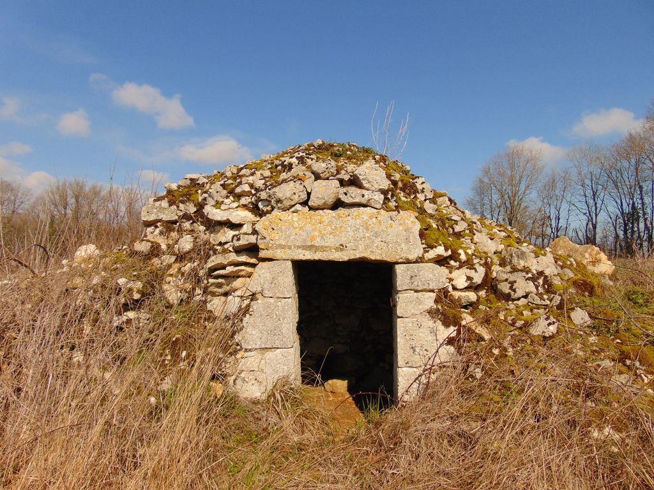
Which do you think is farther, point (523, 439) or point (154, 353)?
point (154, 353)

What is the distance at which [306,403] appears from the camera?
3.34m

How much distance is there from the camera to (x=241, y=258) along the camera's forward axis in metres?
3.71

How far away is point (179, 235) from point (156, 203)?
1.76 ft

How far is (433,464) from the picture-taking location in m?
2.53

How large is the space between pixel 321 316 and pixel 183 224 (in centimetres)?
254

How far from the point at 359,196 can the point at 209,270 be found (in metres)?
1.69

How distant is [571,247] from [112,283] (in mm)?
6541

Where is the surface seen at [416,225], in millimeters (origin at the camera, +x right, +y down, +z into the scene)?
(888, -194, 3717)

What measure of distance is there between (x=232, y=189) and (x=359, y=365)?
3165 millimetres

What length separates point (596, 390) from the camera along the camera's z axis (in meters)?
2.79

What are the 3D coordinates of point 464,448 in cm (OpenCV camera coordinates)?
(97, 145, 264)

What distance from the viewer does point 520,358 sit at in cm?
320

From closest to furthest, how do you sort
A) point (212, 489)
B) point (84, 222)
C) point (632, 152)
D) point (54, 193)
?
point (212, 489)
point (84, 222)
point (54, 193)
point (632, 152)

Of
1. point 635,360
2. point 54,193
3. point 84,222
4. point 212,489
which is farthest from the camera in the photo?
point 54,193

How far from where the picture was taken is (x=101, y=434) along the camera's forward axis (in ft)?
7.97

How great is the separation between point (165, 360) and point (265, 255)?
4.22ft

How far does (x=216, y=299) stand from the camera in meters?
3.66

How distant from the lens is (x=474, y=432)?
8.71 ft

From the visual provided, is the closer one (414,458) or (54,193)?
(414,458)

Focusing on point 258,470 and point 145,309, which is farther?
point 145,309

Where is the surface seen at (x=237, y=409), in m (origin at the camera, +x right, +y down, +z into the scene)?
(-0.77, 1.42, 3.21)

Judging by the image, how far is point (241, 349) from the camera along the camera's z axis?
3494 mm
